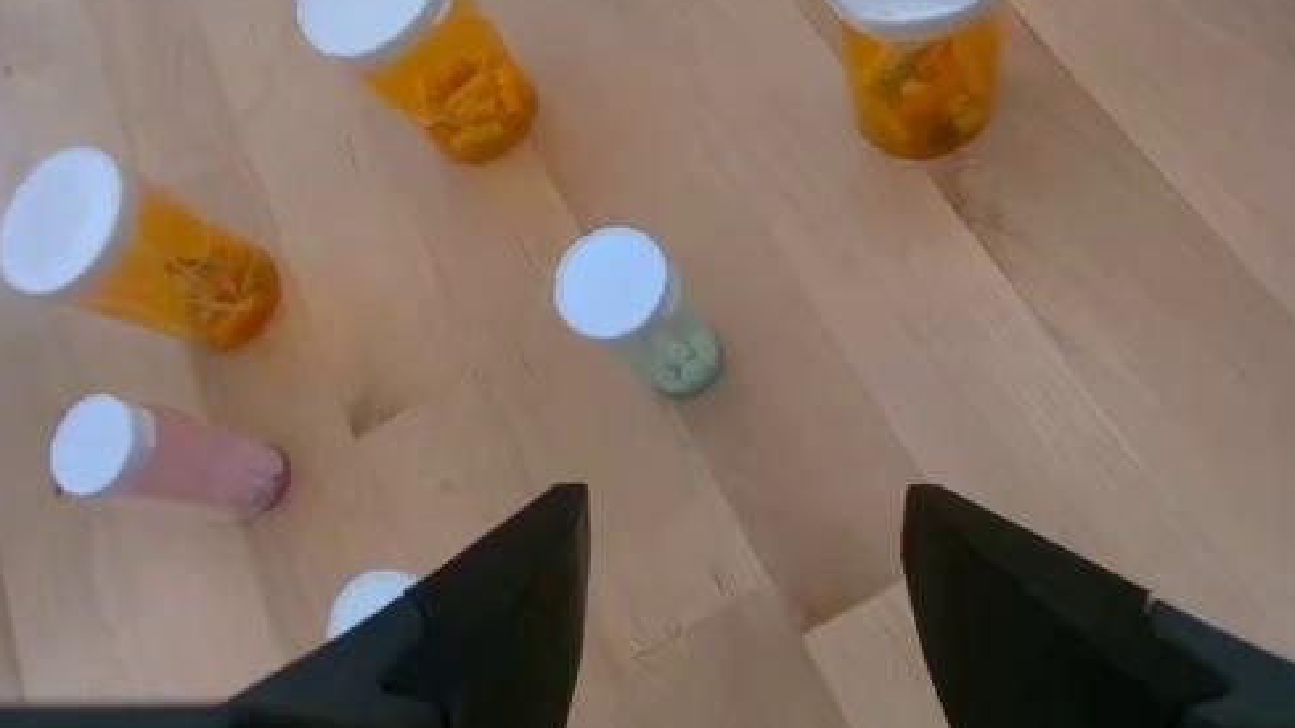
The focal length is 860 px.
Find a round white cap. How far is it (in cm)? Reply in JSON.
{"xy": [70, 213], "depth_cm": 23.5}
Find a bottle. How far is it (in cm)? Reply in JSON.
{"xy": [623, 308], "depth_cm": 18.5}
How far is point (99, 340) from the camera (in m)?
0.310
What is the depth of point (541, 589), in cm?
7.9
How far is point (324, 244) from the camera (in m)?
0.292
